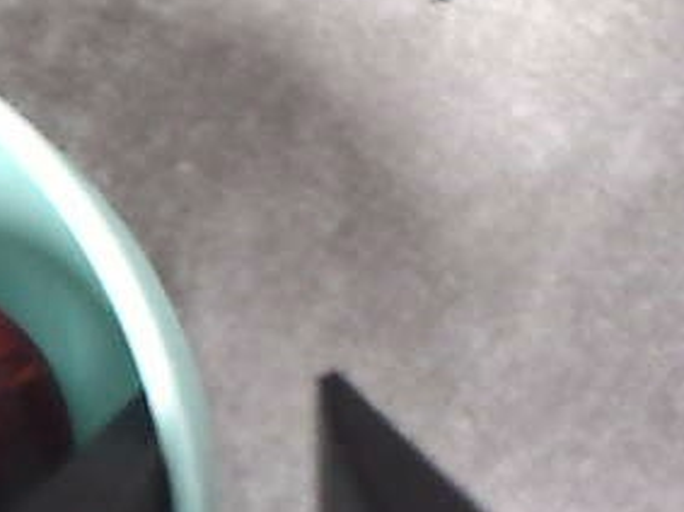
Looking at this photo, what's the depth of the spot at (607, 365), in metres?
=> 0.152 metres
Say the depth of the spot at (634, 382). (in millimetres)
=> 151 millimetres
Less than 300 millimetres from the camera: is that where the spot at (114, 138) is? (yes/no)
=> Yes
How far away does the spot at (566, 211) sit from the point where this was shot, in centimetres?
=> 15.2 centimetres
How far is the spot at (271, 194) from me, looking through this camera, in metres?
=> 0.159 metres
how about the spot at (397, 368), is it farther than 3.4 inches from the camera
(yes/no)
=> Yes
